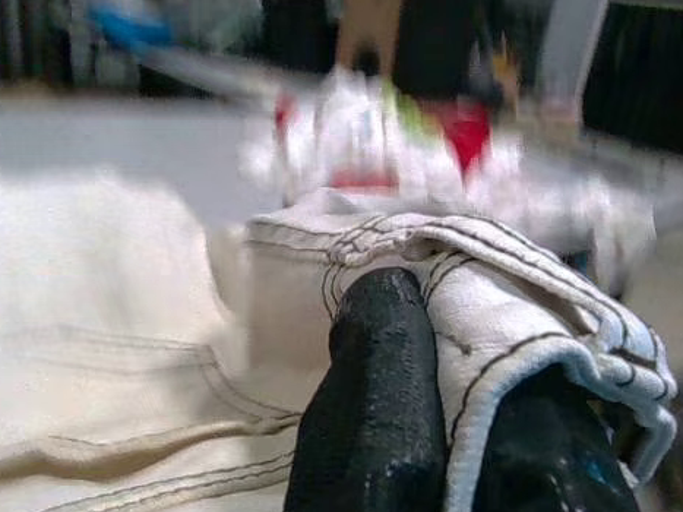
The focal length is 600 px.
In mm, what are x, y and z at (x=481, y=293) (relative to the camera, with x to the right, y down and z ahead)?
(18, 5, 76)

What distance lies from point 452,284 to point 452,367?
0.058 ft

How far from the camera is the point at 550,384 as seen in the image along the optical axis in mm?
62

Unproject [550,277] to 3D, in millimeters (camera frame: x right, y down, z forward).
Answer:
(28, 3, 78)

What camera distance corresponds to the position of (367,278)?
8.0 cm

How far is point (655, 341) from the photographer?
0.073m

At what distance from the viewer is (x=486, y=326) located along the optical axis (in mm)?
68

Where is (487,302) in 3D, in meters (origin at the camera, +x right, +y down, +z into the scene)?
(0.018, 0.006, 0.073)

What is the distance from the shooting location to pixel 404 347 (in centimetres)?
6.4

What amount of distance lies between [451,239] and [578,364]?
3.0 cm

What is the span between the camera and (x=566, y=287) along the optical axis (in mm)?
76

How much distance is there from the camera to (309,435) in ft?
0.199

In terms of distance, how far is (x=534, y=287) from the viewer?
7.9 cm

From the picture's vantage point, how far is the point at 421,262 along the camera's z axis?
93 mm
